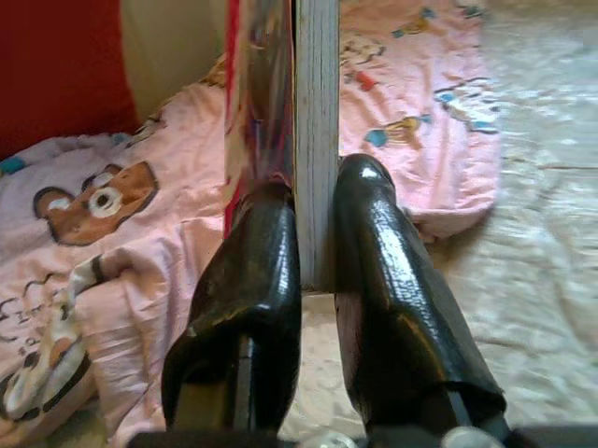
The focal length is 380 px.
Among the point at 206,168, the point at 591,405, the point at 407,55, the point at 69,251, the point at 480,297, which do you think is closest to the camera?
the point at 591,405

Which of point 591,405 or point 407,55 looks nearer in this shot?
point 591,405

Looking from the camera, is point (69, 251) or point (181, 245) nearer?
point (181, 245)

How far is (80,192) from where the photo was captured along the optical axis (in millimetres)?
646

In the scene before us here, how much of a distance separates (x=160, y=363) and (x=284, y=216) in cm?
38.8

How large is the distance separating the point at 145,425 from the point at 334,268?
0.386 meters

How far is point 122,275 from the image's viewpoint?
1.339 ft

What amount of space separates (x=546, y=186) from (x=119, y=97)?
33.94 inches

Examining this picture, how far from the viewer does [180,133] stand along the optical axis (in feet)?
2.502

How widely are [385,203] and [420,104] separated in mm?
749

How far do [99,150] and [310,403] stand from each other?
2.220ft

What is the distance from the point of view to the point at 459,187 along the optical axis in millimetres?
566

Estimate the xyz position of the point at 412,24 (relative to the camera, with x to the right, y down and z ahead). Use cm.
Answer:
(31.7, -53.8, 101.8)

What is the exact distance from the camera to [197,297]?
73mm

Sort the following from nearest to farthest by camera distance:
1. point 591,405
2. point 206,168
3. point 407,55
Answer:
point 591,405 < point 206,168 < point 407,55

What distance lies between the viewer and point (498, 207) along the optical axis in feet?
1.815

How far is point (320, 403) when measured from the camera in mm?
386

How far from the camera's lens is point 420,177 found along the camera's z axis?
23.12 inches

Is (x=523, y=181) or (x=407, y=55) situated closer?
(x=523, y=181)

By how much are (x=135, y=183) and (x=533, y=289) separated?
62.1 cm

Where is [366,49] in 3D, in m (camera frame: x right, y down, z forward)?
(0.180, -0.441, 0.956)

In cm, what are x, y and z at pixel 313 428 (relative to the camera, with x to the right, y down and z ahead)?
(1.7, 20.6, 37.0)

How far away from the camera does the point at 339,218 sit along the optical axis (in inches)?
2.93
